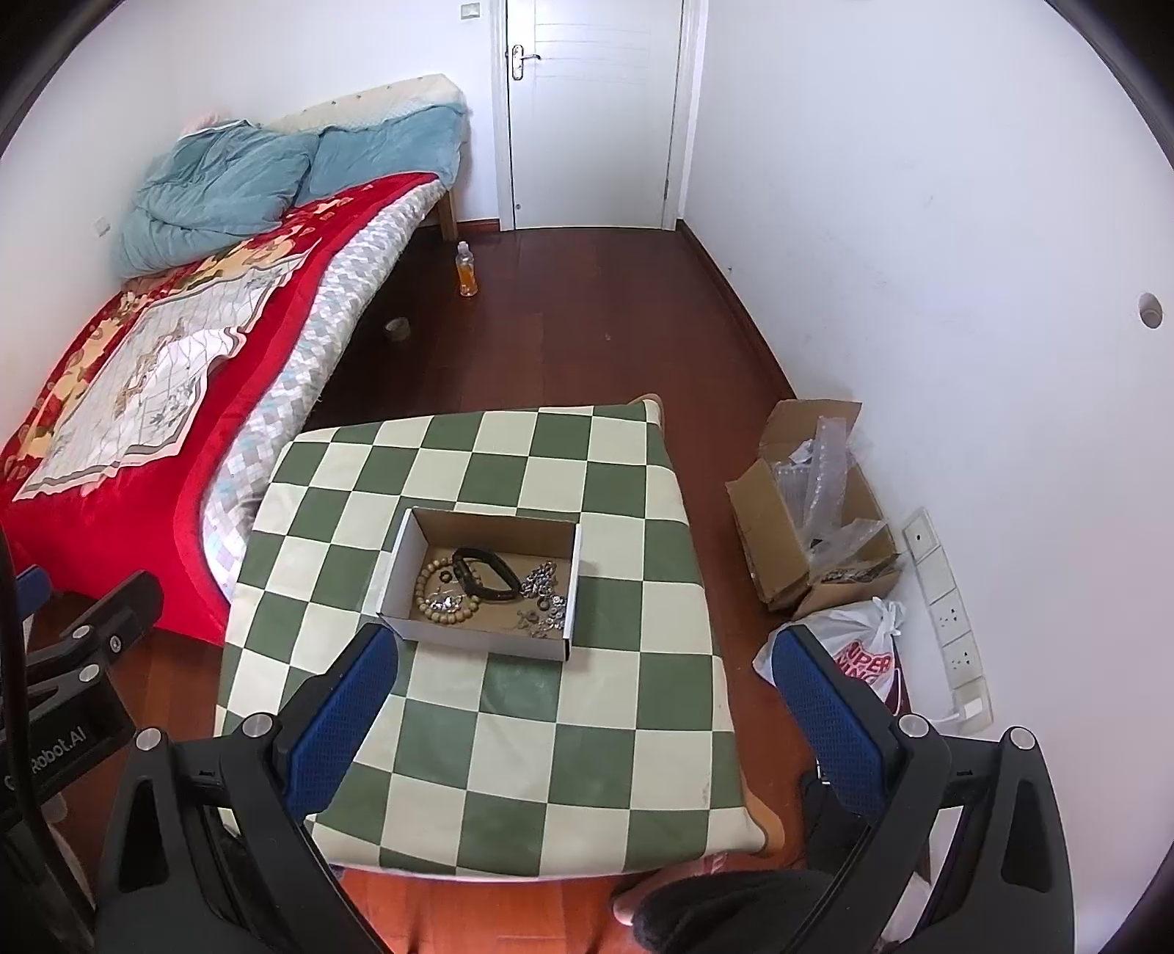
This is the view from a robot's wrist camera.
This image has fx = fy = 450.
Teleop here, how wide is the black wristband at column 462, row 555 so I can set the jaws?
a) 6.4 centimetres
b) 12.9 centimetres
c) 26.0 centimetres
a

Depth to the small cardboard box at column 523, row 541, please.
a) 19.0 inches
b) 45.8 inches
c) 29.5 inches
a

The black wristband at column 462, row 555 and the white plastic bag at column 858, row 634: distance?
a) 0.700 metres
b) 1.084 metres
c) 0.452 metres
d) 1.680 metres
a

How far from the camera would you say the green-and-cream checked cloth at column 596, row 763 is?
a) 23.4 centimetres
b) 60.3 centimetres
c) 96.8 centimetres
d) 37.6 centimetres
d

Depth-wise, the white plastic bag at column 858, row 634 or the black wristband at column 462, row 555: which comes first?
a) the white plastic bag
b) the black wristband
b

